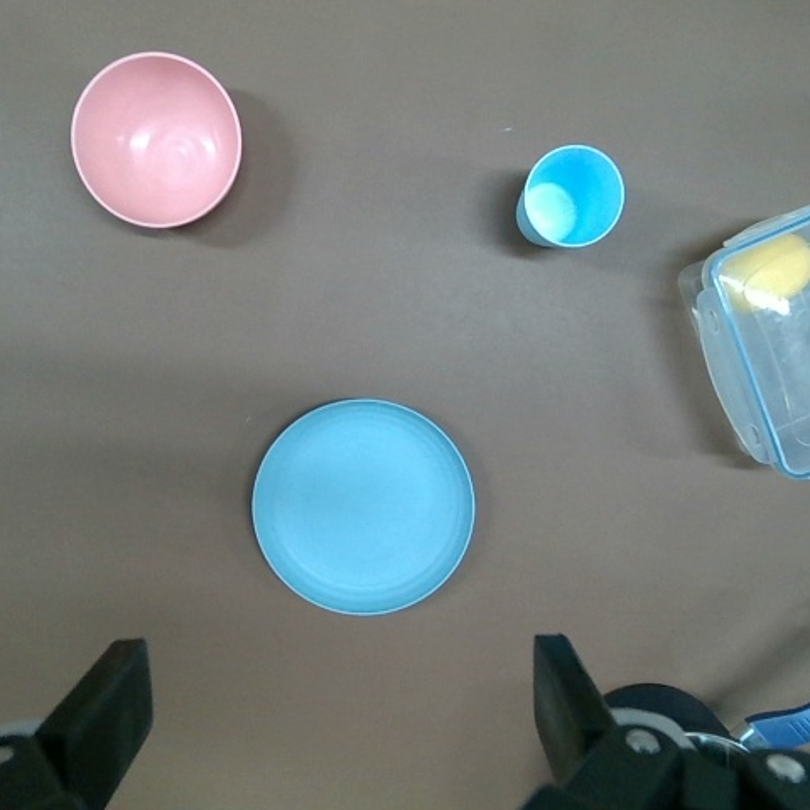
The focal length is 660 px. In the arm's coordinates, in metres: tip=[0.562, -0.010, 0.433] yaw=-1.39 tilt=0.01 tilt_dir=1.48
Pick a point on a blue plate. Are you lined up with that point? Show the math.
Blue plate: pixel (363, 507)
Where the gripper would land: (377, 419)
Offset right in the picture ≈ -0.014 m
Offset up in the picture ≈ -0.082 m
Picture right, in the arm's axes = (cos(yaw), sin(yaw)) = (cos(-1.39), sin(-1.39)) = (0.180, -0.984)
Picture up, in the arm's axes = (-sin(yaw), cos(yaw)) = (0.984, 0.180)
Move = offset right × picture right + offset up × picture up = -0.014 × (0.180, -0.984) + (-0.082) × (0.984, 0.180) = (-0.083, -0.001) m
Goal = tip + move = (0.562, -0.010) + (-0.083, -0.001) = (0.479, -0.011) m
Distance to move = √((-0.083)² + (-0.001)²) = 0.083 m
Lined up (within 0.02 m)? 0.083 ≥ 0.02, so no
